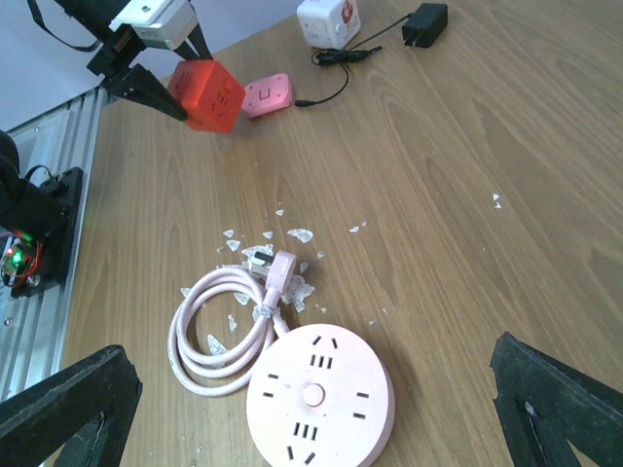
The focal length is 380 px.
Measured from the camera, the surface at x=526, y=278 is 28.1 cm away.
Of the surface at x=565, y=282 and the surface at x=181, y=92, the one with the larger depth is the surface at x=181, y=92.
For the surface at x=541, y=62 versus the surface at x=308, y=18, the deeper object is the surface at x=308, y=18.
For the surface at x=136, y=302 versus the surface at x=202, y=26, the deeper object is the surface at x=202, y=26.
